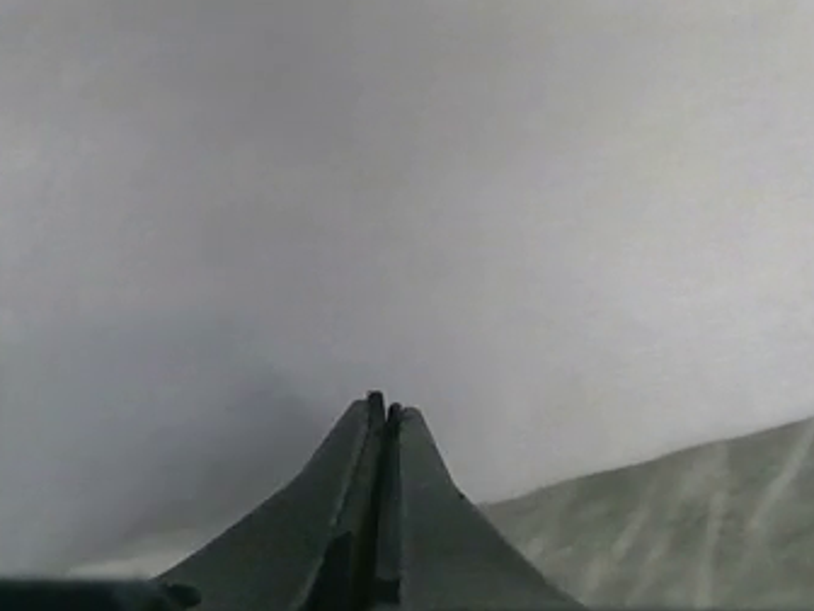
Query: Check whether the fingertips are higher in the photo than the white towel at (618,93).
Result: No
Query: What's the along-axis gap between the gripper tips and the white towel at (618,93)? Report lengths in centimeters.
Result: 8.3 cm
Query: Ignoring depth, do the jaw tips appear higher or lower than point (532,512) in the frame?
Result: Higher
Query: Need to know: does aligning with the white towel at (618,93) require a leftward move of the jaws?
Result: No
